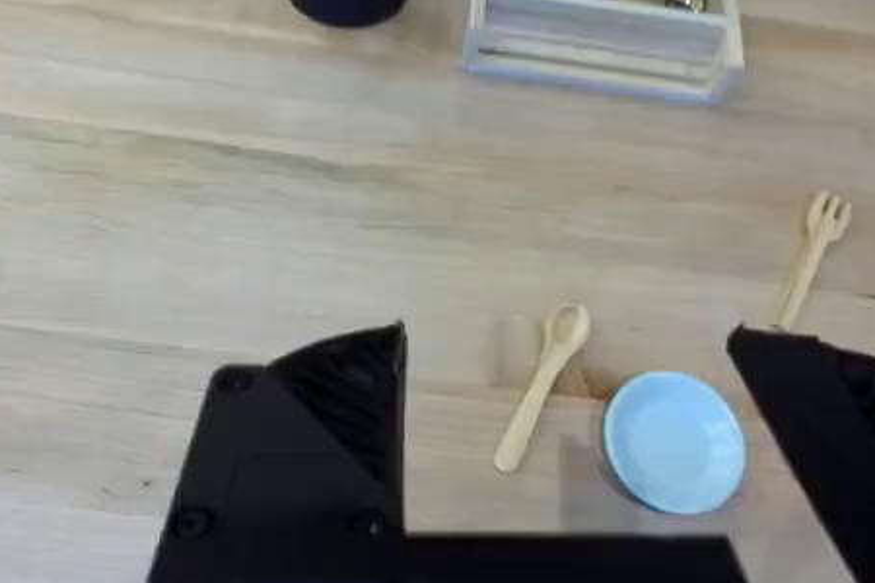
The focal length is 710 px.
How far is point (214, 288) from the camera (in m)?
0.411
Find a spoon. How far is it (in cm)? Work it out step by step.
Location: (564, 333)
Opposite edges: (496, 467), (577, 305)
Apparent span = sqrt((577 - 496)^2 + (467 - 305)^2) = 181 px
Actual span: about 11.0 cm
Distance = focal length * actual span / apparent span = 710 * 11.0 / 181 = 43.1 cm
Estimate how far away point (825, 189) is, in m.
0.481
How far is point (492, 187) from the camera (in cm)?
45.7
